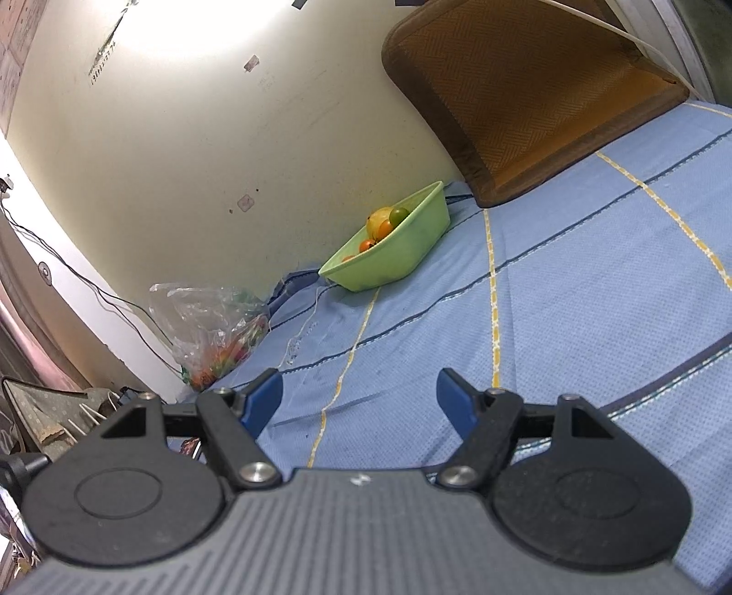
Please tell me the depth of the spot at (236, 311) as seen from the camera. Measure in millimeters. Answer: 625 millimeters from the camera.
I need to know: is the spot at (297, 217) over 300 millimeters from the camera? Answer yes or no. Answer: Yes
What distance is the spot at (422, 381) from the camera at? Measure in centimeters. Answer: 22.8 centimeters.
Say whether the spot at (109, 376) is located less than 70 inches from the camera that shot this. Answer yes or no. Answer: Yes
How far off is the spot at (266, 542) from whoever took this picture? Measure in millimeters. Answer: About 39 millimeters.
